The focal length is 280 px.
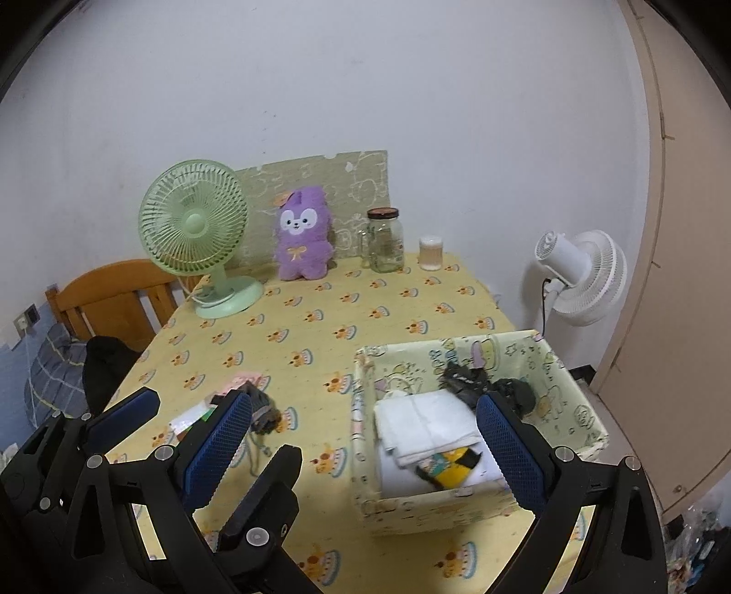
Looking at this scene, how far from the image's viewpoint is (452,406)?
0.25m

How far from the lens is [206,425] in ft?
0.27

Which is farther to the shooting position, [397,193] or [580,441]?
[397,193]

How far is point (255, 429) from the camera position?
0.28 meters

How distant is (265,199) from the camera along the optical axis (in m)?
0.66

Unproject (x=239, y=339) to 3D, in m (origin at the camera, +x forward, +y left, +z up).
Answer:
(0.470, 0.222, -0.044)

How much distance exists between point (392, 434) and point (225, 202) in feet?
1.49

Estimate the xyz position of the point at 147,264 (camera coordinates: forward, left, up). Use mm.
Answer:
(675, 670, 156)

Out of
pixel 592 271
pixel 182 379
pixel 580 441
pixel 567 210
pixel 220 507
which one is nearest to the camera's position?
pixel 580 441

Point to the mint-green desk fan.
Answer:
[194, 220]

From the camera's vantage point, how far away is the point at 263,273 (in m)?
0.71

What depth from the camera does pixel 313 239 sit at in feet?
2.04

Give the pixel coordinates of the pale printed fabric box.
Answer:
(580, 411)

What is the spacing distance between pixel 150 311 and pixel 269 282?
52.6 cm

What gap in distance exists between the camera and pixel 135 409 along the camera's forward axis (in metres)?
0.11

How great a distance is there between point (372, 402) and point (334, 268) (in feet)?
1.60

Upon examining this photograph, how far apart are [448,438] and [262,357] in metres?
0.31

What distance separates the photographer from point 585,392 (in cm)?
106.5

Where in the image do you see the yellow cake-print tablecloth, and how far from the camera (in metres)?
[366, 315], 0.504 metres

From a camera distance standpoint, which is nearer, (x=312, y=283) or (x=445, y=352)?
(x=445, y=352)
